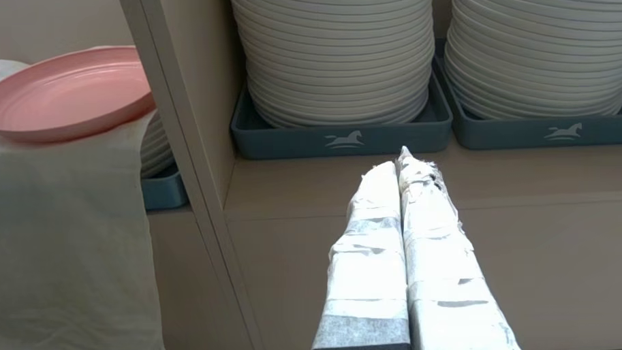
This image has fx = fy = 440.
camera to the stacked white plates @ (333, 32) distance pls
44.6 cm
Let me check the distance from the stacked white plates @ (333, 32) to pixel (219, 120).
14.8 cm
From the camera's viewpoint, is pixel (360, 3) closer in than pixel (45, 71)?
Yes
What depth does the camera see pixel (219, 120) at?
47.5 cm
Which one's further back, pixel (596, 299) or pixel (139, 150)?
Pixel (596, 299)
Length of the straight line joining pixel (45, 71) and pixel (621, 101)?
70.1 cm
Distance of pixel (238, 192) from the lens?
48.9 cm
Quick sanity check: pixel (621, 101) more than 100 cm out from the camera?
No
